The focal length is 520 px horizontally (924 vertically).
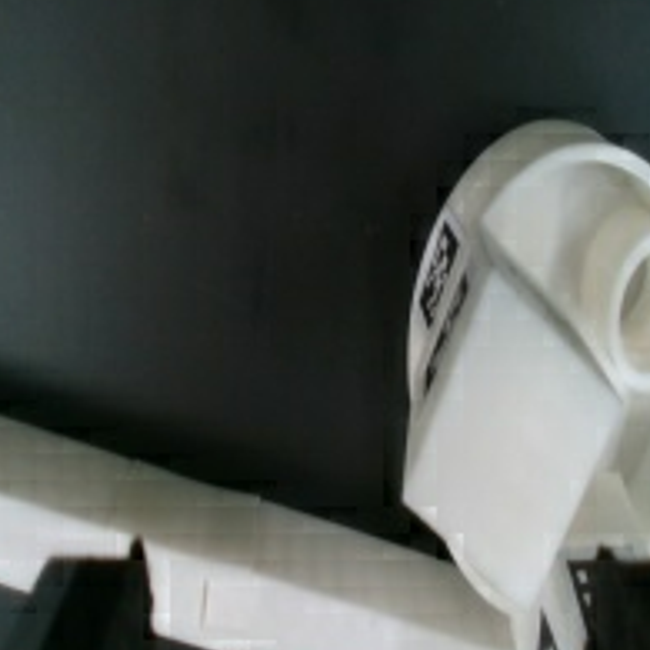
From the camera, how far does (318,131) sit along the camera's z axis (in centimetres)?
19.3

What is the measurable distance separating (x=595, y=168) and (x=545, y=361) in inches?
3.58

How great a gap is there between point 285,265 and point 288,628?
0.077 meters

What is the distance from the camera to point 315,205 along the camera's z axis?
19.8 centimetres

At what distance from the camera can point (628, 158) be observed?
0.577 feet

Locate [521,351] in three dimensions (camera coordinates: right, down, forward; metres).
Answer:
(0.042, 0.003, 0.113)

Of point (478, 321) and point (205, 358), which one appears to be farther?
point (205, 358)

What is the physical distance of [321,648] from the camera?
19.9 cm

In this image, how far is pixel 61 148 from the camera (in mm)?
193

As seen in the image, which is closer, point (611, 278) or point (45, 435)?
point (611, 278)

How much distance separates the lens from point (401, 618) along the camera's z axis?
0.199 metres

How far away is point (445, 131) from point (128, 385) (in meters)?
0.135

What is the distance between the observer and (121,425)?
214 mm

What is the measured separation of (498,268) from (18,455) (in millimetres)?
181

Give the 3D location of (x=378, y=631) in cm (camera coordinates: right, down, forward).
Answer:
(2.0, 6.5, 19.8)

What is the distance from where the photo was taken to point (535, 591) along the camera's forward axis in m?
0.123

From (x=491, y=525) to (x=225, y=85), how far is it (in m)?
0.126

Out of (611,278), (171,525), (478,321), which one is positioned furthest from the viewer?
(171,525)

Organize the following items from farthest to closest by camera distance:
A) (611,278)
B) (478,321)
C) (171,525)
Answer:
1. (171,525)
2. (611,278)
3. (478,321)

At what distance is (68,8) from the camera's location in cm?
18.4

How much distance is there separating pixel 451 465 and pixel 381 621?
92mm

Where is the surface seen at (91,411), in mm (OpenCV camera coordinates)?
(-93, 19, 212)

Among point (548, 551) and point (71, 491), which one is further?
point (71, 491)
